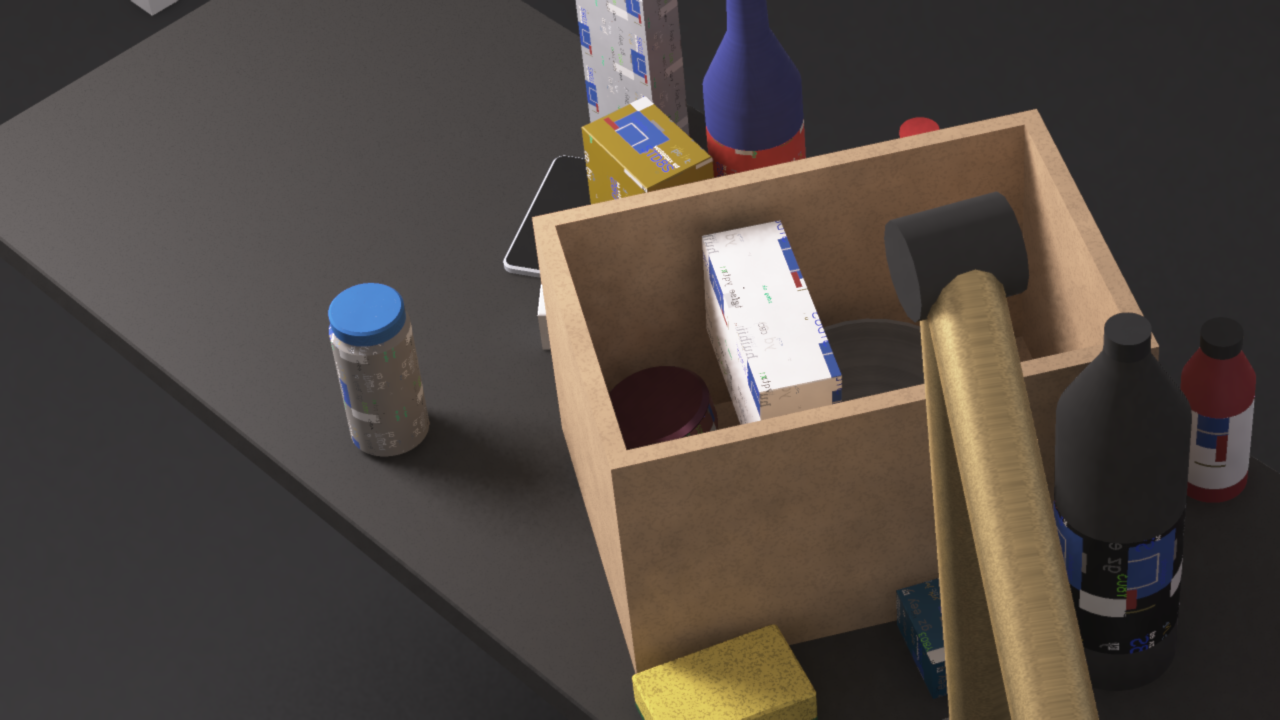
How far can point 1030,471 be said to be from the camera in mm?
1637

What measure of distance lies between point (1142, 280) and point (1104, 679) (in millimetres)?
1597

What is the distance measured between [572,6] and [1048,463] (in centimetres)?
212.5

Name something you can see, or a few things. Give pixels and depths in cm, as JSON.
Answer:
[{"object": "bottle", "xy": [1219, 412], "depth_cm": 215.7}]

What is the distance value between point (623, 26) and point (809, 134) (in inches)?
56.91

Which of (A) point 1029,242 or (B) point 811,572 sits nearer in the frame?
(B) point 811,572

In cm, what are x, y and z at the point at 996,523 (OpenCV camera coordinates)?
(19.2, 8.8, 162.6)

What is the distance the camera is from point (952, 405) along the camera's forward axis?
1663 mm

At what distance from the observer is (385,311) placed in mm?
2244

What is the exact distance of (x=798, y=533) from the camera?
208.1 centimetres

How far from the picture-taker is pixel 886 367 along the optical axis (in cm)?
227.3

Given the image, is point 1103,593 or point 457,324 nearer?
point 1103,593

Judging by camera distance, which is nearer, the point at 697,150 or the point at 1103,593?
the point at 1103,593

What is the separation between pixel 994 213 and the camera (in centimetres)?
168.7

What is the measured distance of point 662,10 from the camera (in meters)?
2.44

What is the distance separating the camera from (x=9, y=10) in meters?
4.20

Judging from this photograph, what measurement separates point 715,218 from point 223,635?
1333mm

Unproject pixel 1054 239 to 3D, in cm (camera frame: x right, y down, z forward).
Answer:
(30.1, -8.7, 219.3)
